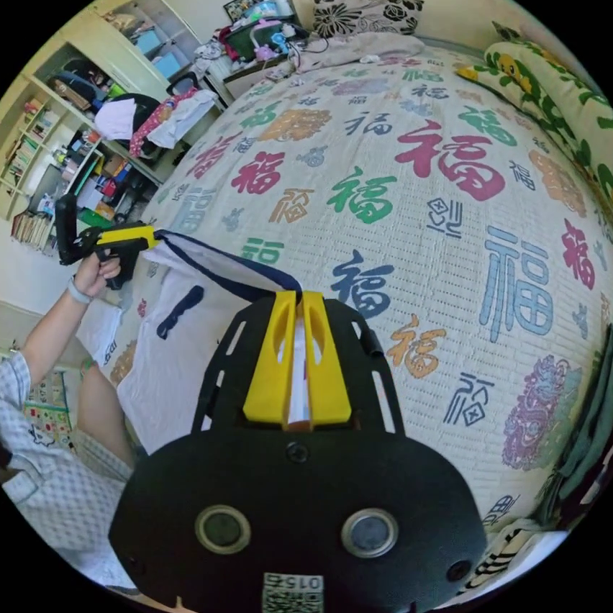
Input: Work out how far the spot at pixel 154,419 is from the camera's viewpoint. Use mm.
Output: 318
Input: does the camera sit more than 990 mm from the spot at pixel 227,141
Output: no
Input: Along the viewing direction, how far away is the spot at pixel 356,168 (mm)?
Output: 286
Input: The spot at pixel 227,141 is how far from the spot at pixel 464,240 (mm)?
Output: 669
